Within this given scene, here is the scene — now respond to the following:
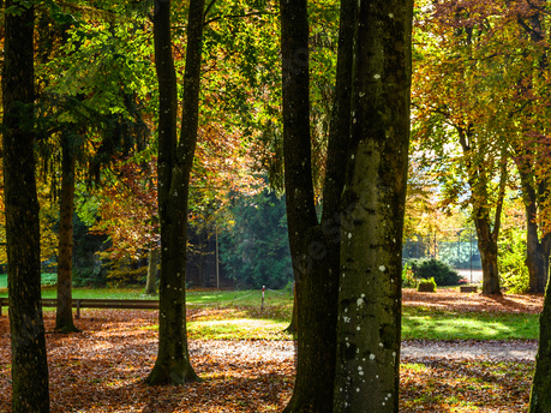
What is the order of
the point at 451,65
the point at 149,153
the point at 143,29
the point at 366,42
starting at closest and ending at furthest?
the point at 366,42 → the point at 143,29 → the point at 149,153 → the point at 451,65

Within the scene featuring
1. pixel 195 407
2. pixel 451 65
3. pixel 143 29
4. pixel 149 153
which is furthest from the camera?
pixel 451 65

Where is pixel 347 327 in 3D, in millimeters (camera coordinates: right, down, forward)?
(571, 976, 6156)

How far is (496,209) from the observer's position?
31.2 metres

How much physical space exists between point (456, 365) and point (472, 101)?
10897 millimetres

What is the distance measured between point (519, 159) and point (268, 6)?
12760 mm

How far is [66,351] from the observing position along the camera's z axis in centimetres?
1739

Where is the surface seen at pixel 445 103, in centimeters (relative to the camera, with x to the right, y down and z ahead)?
(544, -326, 2594)

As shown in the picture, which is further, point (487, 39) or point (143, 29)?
point (487, 39)

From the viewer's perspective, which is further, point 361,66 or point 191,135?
point 191,135

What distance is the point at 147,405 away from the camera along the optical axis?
1136cm

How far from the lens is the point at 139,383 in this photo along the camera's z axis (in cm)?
1306

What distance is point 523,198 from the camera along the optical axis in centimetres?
3028

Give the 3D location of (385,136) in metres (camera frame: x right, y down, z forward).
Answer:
(0.85, -0.54, 6.22)

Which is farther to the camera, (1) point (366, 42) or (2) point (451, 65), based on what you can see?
(2) point (451, 65)

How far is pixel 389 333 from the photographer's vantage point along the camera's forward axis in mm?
6136

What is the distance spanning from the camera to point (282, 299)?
3516cm

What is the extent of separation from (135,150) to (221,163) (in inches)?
483

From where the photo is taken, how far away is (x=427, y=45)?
16.8 metres

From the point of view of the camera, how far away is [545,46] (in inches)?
900

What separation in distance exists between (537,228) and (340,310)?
87.4 feet

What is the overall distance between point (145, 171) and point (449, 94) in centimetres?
1034

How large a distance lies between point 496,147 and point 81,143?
1275 cm
